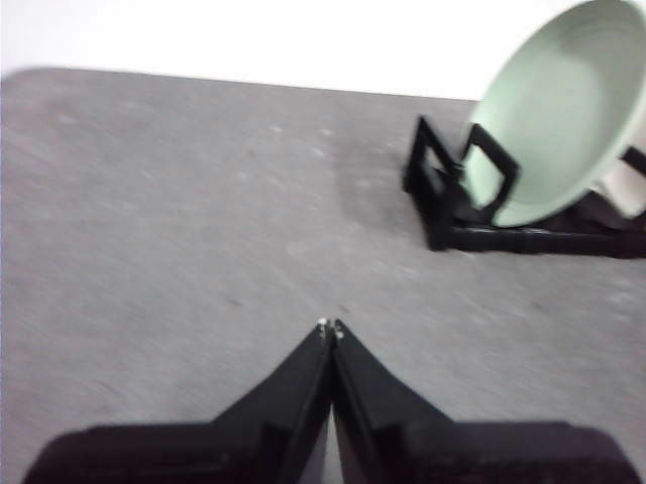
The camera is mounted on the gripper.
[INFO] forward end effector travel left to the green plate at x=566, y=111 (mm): 293
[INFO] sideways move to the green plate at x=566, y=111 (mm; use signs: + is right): 202
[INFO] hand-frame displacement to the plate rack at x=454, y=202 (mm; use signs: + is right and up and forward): [99, -26, 240]
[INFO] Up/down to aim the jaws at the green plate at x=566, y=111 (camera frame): up
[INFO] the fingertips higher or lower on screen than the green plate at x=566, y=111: lower
